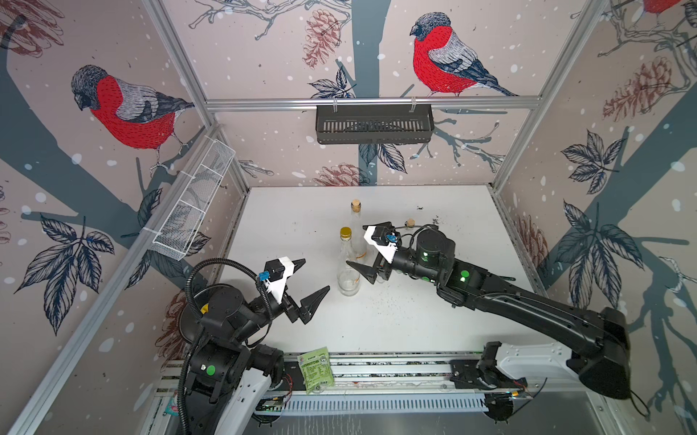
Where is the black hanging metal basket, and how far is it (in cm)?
(335, 124), 95.2 cm
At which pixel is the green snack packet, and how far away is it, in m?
(316, 368), 0.748 m
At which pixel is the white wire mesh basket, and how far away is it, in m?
(172, 241), 0.728 m
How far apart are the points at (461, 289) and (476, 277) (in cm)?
4.5
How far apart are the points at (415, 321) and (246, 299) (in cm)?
58.3
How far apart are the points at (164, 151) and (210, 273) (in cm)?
47.7
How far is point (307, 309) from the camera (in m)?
0.527
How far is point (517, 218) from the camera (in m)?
1.105
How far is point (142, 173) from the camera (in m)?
0.708
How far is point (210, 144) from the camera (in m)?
0.908
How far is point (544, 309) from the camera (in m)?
0.449
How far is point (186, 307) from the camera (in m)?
0.762
